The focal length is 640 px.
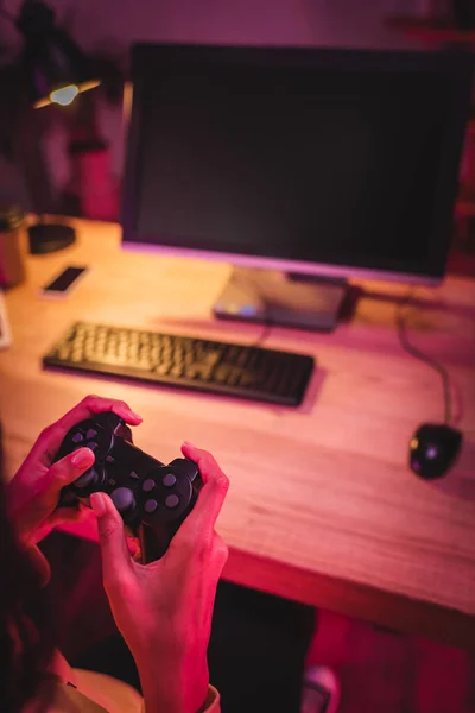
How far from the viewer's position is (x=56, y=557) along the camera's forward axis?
3.73 feet

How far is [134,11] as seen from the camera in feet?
6.89

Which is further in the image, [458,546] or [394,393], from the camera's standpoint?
[394,393]

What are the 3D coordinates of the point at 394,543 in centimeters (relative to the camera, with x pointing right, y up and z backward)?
(19, -22, -75)

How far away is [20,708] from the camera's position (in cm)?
50

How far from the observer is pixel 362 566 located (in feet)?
2.39

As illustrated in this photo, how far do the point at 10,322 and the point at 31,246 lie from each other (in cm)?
30

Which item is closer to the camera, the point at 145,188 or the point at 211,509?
the point at 211,509

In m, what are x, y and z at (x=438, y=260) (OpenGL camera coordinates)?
(0.32, 0.15, -1.01)

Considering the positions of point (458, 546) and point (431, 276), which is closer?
point (458, 546)

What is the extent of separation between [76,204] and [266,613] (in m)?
1.84

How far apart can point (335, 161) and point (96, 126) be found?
4.95 feet

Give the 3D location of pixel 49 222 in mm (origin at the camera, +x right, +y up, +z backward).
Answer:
(-445, 316, -1511)

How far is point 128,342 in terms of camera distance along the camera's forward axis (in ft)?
3.44

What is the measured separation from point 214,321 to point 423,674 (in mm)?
846

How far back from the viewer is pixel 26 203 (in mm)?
2525

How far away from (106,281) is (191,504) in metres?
0.76

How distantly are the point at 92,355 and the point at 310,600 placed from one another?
513 millimetres

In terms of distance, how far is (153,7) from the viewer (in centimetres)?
208

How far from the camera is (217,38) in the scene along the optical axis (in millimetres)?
2105

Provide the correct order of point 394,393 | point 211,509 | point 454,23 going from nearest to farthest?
point 211,509
point 394,393
point 454,23

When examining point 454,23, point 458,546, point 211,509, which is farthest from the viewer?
point 454,23

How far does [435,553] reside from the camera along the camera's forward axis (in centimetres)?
74
